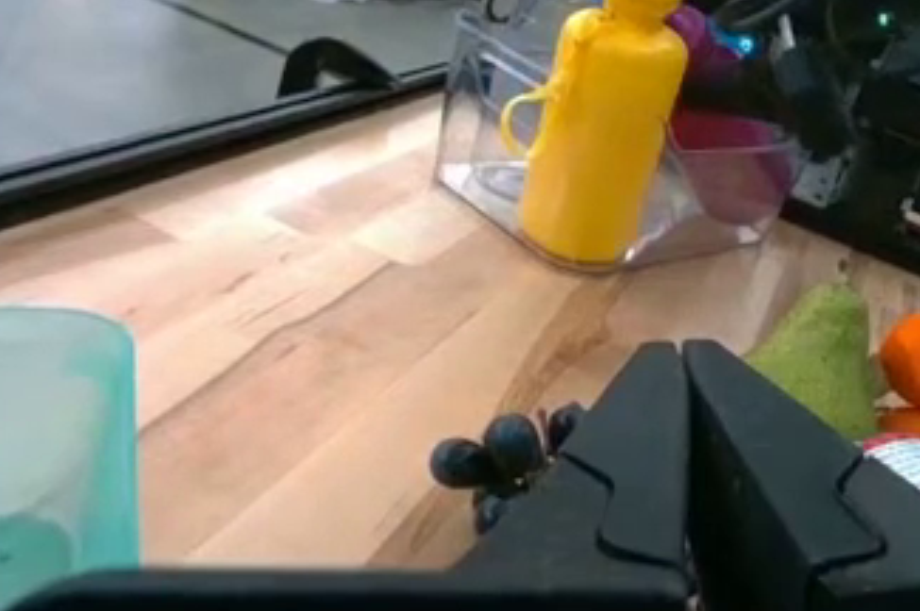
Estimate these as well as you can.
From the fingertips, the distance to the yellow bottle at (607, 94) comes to 393 mm.
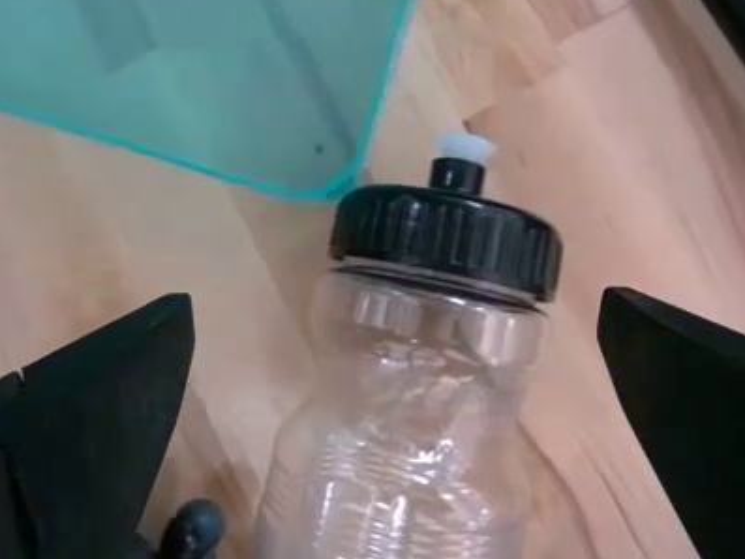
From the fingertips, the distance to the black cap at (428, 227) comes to 50 mm.
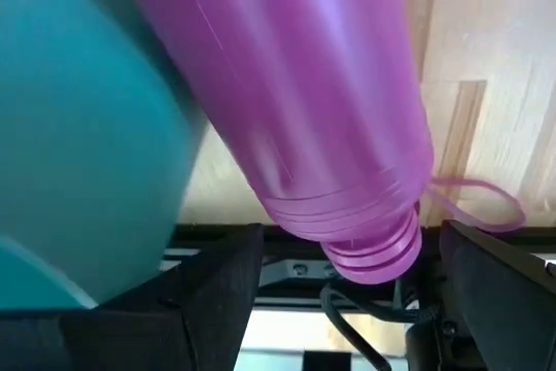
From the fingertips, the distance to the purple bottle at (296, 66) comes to 57 mm.
